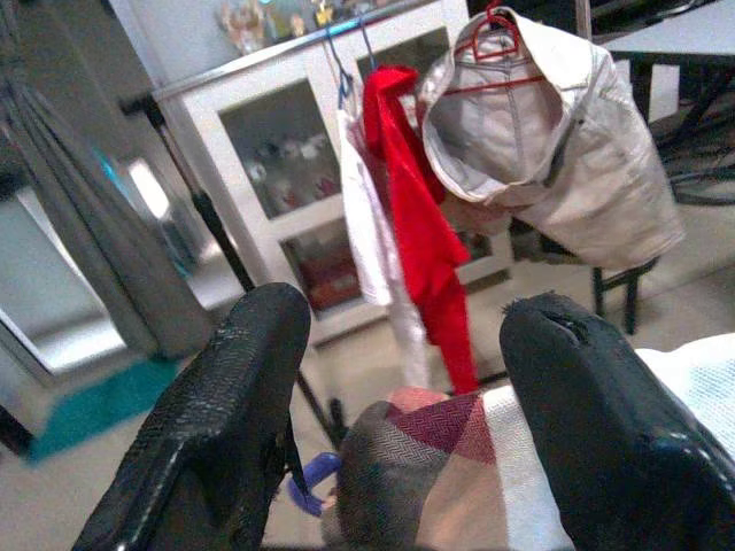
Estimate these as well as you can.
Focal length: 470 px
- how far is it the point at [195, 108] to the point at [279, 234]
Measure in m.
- approx. 0.34 m
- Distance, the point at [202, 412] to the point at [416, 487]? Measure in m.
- approx. 0.07 m
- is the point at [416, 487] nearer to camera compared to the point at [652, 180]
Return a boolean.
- true
